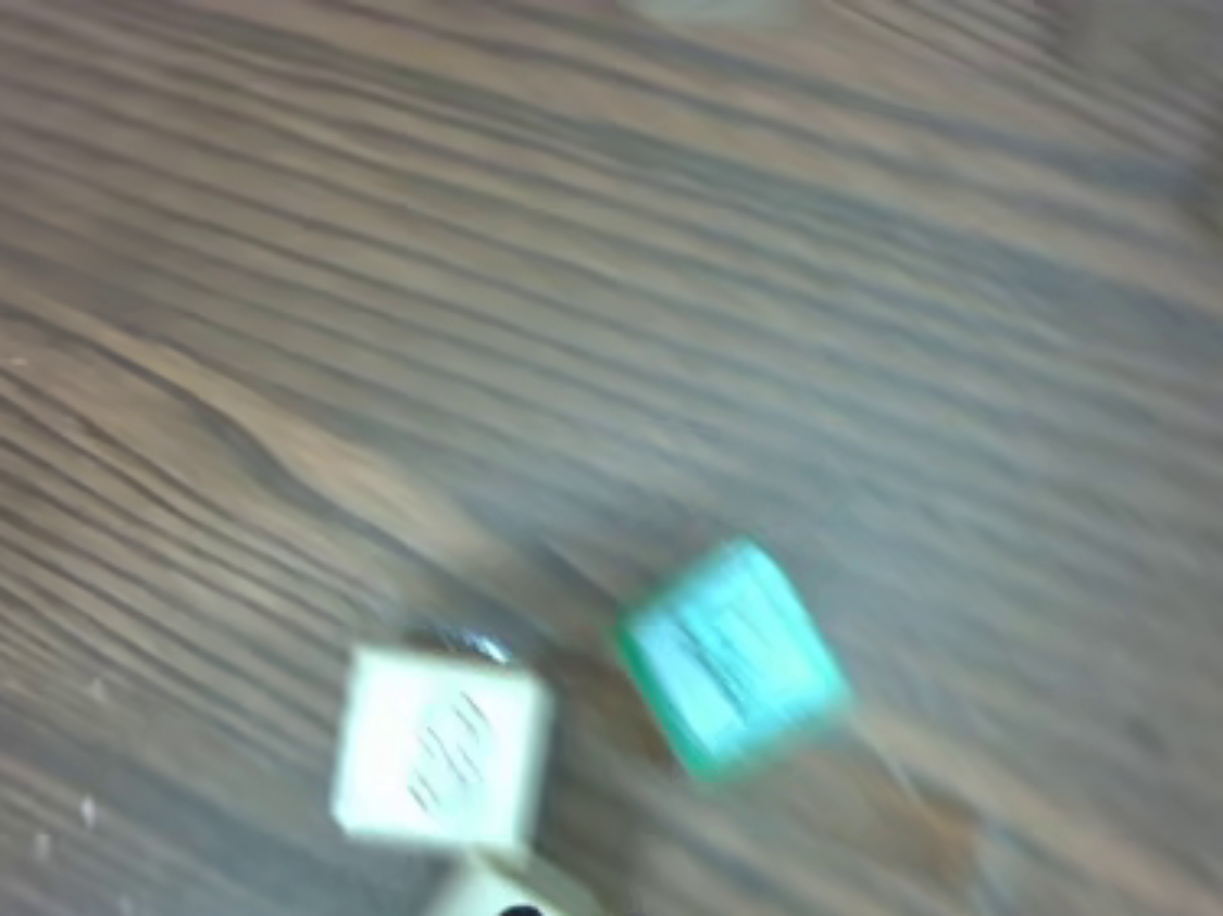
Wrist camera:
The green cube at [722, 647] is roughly 2.9 centimetres across.
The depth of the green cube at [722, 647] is 17.0 centimetres.
